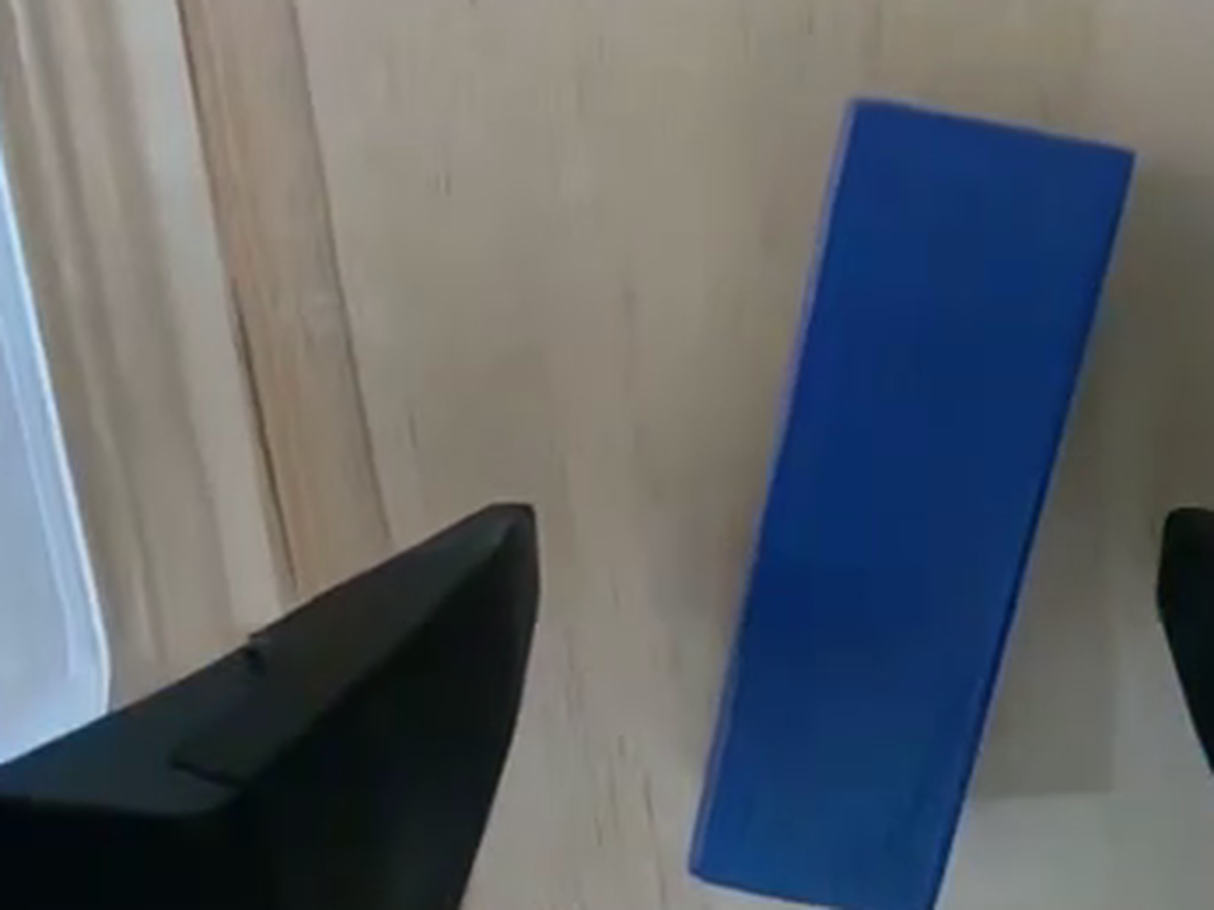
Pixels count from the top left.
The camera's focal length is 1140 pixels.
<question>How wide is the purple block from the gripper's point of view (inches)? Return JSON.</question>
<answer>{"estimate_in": 0.9}</answer>
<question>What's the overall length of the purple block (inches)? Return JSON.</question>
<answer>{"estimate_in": 2.9}</answer>
